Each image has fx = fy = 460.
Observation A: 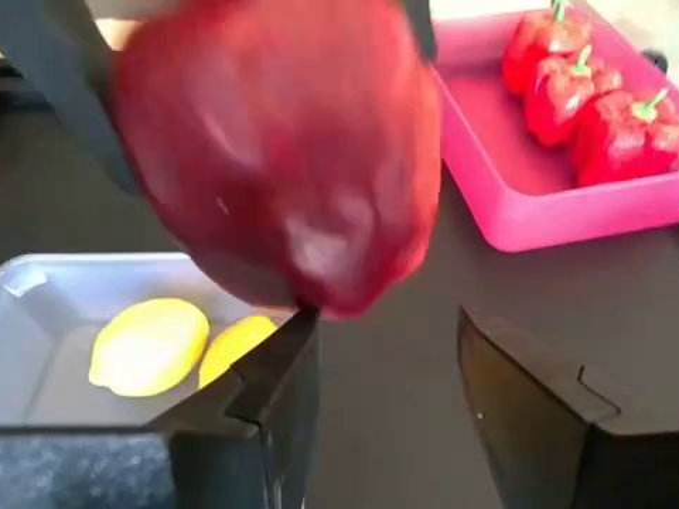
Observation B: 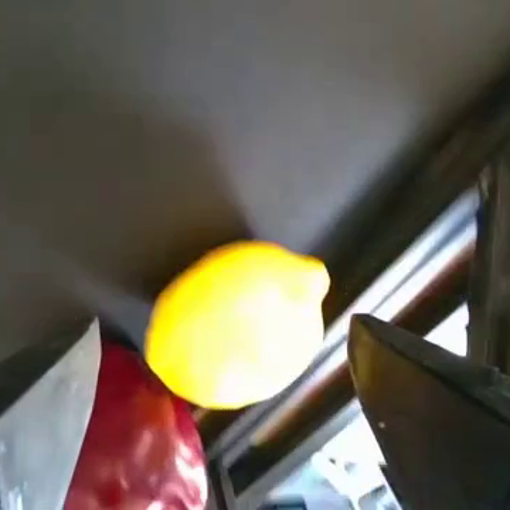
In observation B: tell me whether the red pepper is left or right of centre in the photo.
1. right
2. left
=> 2. left
